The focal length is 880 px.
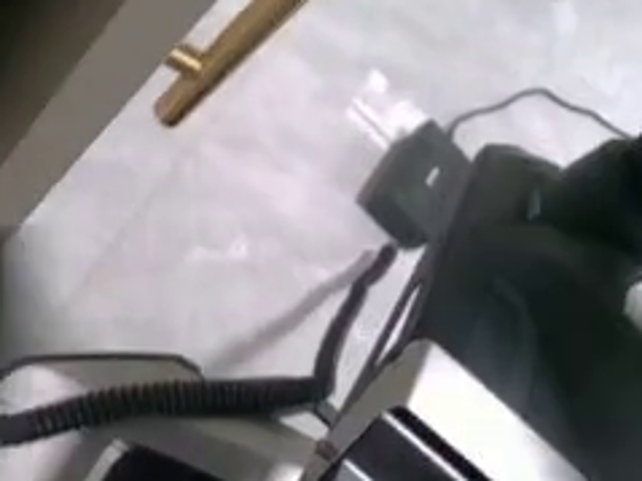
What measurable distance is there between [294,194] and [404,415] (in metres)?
0.68

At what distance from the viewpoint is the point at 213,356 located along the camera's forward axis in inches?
36.99

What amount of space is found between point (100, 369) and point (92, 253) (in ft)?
1.00

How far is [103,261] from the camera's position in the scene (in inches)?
34.34

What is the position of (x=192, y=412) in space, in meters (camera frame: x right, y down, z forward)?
(-0.094, 0.124, 0.618)

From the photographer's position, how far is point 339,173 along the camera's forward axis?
1203 millimetres

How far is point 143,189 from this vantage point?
941mm

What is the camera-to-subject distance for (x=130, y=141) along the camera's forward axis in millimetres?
954

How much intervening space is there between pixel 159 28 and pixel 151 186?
2.430ft

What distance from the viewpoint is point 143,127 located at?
38.33 inches

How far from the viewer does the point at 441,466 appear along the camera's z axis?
18.39 inches

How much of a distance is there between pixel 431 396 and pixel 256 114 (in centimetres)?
70.2

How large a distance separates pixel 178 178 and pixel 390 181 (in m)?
0.36

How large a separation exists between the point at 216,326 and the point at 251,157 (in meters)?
0.23

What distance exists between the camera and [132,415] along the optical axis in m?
0.58

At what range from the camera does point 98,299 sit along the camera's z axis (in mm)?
856

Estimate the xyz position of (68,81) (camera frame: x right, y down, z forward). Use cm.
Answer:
(-7.3, -4.5, 24.5)

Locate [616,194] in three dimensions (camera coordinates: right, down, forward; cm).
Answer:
(17.7, -2.7, 56.1)
